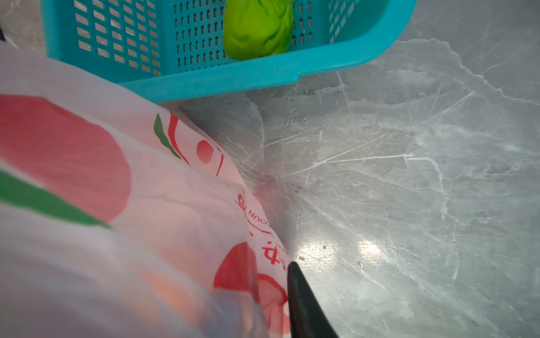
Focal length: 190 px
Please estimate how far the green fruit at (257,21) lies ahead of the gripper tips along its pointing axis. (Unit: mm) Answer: Moving straight along its axis, the tool tip reaches the level of the green fruit at (257,21) after 125 mm.
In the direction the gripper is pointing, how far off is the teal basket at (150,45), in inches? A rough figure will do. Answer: The remaining forward travel before the fingers are even with the teal basket at (150,45) is 8 in.
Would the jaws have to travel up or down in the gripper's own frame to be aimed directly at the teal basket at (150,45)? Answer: To aim directly at the teal basket at (150,45), the end effector must shift, in its own frame, up.
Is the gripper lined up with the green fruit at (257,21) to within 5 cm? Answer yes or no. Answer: no
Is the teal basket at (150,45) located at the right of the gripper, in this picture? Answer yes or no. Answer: no
